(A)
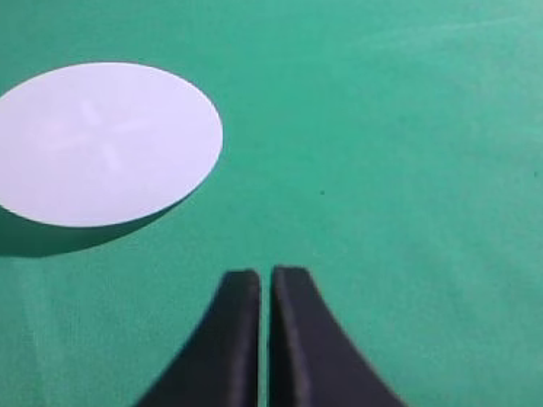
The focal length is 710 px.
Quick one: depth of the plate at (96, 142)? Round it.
34 cm.

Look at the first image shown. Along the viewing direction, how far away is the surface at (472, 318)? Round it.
26 cm.

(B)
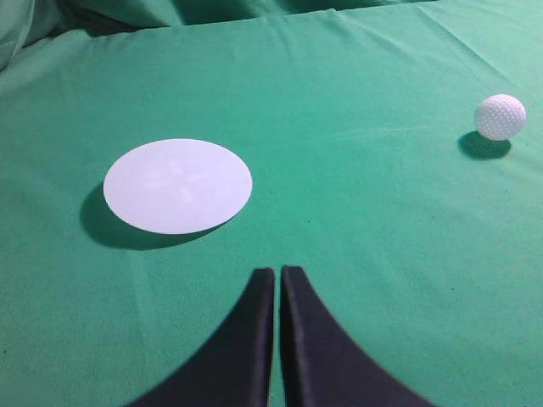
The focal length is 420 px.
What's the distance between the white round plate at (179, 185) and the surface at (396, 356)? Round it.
20 cm.

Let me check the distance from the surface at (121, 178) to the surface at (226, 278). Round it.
13 cm.

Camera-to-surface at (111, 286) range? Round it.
27 cm.

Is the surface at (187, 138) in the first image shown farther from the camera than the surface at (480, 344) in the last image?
Yes.

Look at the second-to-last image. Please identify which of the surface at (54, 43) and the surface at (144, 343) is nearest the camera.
The surface at (144, 343).

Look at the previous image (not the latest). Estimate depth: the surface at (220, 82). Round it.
38 cm.

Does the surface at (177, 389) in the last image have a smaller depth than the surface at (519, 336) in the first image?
Yes.

